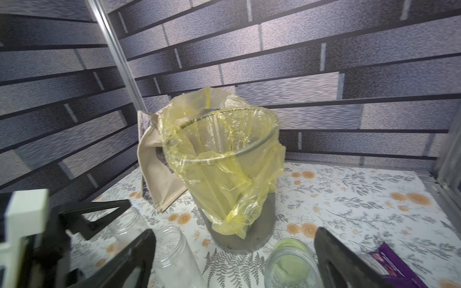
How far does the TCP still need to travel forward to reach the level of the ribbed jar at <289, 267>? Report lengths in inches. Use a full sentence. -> The approach-axis offset between the TCP and the ribbed jar at <289, 267> is 3.1 inches.
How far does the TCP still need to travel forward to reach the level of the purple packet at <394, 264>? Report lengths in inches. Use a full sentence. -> The approach-axis offset between the TCP and the purple packet at <394, 264> is 4.2 inches.
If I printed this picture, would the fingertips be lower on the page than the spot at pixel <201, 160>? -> Yes.
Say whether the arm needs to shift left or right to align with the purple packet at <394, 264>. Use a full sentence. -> In the photo, the purple packet at <394, 264> is found to the right of the gripper.
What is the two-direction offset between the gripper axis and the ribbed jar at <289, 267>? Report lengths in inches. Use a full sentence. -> The in-plane displacement from the gripper axis to the ribbed jar at <289, 267> amounts to 3.3 inches to the right and 6.9 inches down.
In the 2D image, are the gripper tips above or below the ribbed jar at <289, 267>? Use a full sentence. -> In the 2D image, the gripper tips are above the ribbed jar at <289, 267>.
